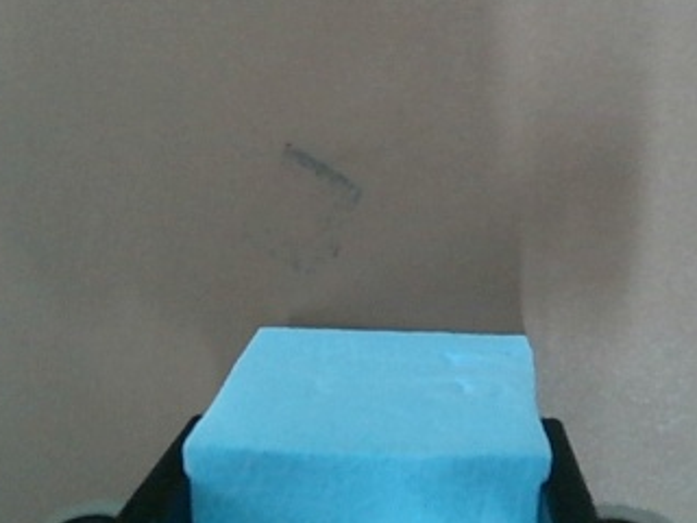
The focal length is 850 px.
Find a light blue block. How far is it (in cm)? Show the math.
Pixel: (369, 467)
Edge pixels: (193, 505), (537, 512)
Apparent size = √((537 - 193)² + (512 - 505)²) = 344 px
Physical size ≈ 5.3 cm
Depth = focal length × physical size / apparent size = 850 × 5.3 / 344 = 13.1 cm
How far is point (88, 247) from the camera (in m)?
0.193
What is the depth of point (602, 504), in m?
0.183
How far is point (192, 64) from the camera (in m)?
0.185
